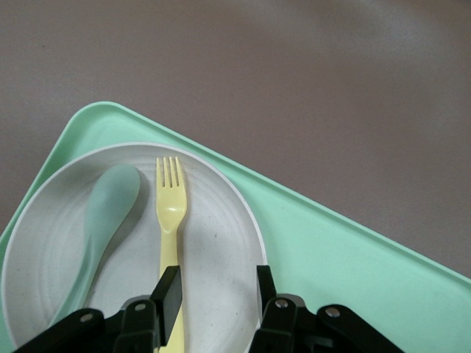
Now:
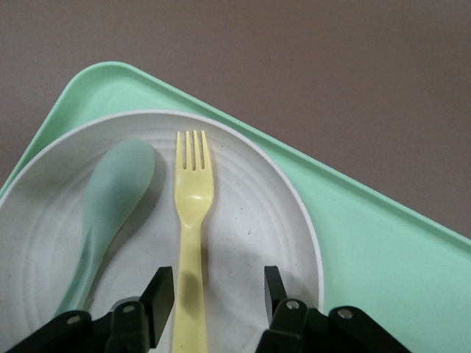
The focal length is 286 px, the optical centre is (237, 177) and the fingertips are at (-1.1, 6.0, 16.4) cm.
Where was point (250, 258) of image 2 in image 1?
[216, 256]
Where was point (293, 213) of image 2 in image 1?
[247, 220]
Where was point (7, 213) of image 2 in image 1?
[25, 226]
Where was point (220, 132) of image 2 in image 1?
[189, 158]
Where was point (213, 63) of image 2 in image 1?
[186, 99]
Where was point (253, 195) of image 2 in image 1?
[218, 206]
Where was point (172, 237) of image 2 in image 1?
[155, 240]
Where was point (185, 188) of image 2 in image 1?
[164, 202]
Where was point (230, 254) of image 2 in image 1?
[201, 252]
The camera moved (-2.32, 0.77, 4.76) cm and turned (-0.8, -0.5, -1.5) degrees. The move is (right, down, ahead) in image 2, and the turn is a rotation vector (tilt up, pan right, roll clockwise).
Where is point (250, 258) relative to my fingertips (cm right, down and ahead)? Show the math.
Match in image 1: (216, 256)
Lens distortion: small
Corrected for the turn = (216, 256) rotated by (0.8, 0.5, 1.5) degrees = (217, 251)
Disparity in x = 217 - 250 = -33 px
Pixels from centre = 217 - 237 = -20 px
Depth = (focal length × move right - pixels from centre × move ahead) / disparity = (286 × (-2.32) - (-20) × 4.76) / (-33) = (-663.52 - (-95.2)) / (-33) = -568.32 / (-33) = 17.2 cm
Right of the camera = (x - centre x) × depth / focal length = (250 - 237) × 17.2 / 286 = 0.8 cm
Down from the camera = (y - centre y) × depth / focal length = (258 - 177) × 17.2 / 286 = 4.9 cm
Offset = (right, down, depth) - fingertips = (0.8, 4.9, 17.2) - (-1.1, 6.0, 16.4) = (1.9, -1.1, 0.8) cm
Between the fingers? maybe
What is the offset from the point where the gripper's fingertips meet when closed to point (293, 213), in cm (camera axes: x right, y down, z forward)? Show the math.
Match in image 1: (247, 220)
Lens distortion: small
Corrected for the turn = (247, 220) rotated by (0.8, 0.5, 1.5) degrees = (248, 216)
Disparity in x = 248 - 293 = -45 px
Pixels from centre = 248 - 237 = 11 px
Depth = (focal length × move right - pixels from centre × move ahead) / disparity = (286 × (-2.32) - 11 × 4.76) / (-45) = (-663.52 - 52.36) / (-45) = -715.88 / (-45) = 15.9 cm
Right of the camera = (x - centre x) × depth / focal length = (293 - 237) × 15.9 / 286 = 3.1 cm
Down from the camera = (y - centre y) × depth / focal length = (213 - 177) × 15.9 / 286 = 2.0 cm
Offset = (right, down, depth) - fingertips = (3.1, 2.0, 15.9) - (-1.1, 6.0, 16.4) = (4.2, -4.0, -0.5) cm
Between the fingers? no
